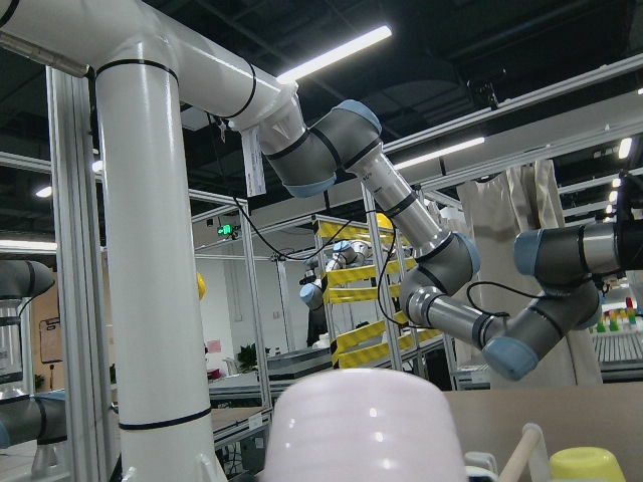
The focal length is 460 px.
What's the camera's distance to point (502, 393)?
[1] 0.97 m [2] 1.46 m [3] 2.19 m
[2] 1.46 m
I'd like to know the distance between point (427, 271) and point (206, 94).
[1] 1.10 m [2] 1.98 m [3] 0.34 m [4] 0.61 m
[4] 0.61 m
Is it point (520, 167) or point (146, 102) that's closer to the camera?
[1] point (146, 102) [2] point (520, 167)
[1] point (146, 102)
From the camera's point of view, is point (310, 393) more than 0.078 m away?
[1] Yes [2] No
[1] Yes
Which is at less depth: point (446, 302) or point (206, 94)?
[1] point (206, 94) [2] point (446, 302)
[1] point (206, 94)
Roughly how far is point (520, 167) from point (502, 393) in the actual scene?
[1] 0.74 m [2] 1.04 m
[2] 1.04 m
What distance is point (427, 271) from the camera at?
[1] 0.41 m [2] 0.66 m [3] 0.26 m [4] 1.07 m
[4] 1.07 m
